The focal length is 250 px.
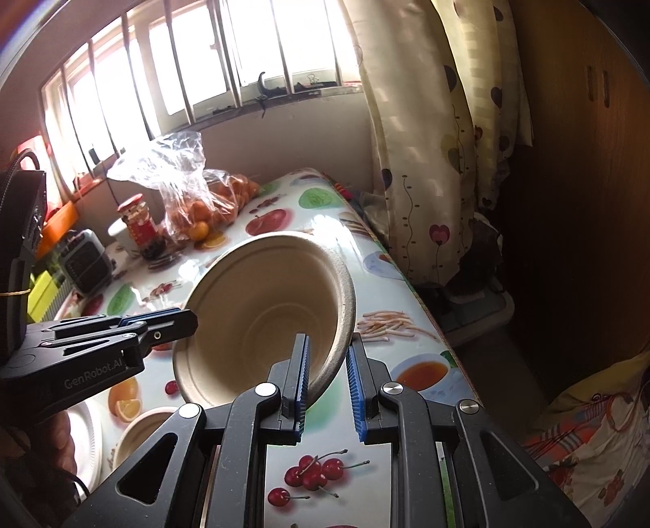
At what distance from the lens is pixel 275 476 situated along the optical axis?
153mm

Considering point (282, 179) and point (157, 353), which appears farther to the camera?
point (282, 179)

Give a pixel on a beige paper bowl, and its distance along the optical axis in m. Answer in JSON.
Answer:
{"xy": [259, 321], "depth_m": 0.185}

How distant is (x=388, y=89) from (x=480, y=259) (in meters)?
0.437

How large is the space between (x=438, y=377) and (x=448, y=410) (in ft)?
0.462

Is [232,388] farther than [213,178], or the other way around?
[213,178]

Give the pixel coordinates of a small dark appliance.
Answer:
[85,260]

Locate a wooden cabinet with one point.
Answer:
[589,183]

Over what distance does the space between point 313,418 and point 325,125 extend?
66.1 cm

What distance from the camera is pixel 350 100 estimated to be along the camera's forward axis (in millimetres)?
553

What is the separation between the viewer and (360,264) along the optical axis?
310 millimetres

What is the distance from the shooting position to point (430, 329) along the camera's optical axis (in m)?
0.232

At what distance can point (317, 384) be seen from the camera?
0.101 m

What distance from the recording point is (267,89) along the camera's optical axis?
0.543 m

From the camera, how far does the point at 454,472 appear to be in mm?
50

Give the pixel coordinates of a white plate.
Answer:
(83, 438)

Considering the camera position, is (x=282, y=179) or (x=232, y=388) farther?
(x=282, y=179)

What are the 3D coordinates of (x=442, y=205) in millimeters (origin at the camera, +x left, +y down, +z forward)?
(-218, -132, 415)

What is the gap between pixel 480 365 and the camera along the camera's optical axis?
658mm

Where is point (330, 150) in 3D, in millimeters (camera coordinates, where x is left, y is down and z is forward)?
(-16, -349, 630)

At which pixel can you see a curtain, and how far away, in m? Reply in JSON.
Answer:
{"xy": [439, 161], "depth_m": 0.374}

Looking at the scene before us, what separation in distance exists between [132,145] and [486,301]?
3.789 feet
